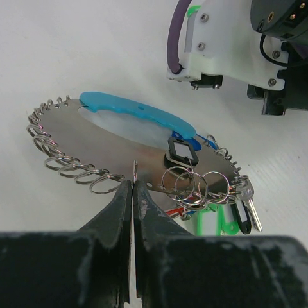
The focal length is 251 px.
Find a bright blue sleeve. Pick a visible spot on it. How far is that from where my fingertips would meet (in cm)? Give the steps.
Where the fingertips would meet: pixel (132, 186), depth ≈ 14.9 cm
Bright blue sleeve: pixel (140, 112), depth ≈ 23.4 cm
Ahead = object depth - fingertip depth = 23.4 - 14.9 = 8.5 cm
Right of the fingertips ≈ 0.6 cm
Down from the fingertips ≈ -5.7 cm
Total distance = √(ahead² + right² + down²) = √(8.5² + 0.6² + (-5.7)²) = 10.3 cm
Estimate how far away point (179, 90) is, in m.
0.269
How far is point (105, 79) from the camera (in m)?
0.265
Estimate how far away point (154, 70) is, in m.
0.273
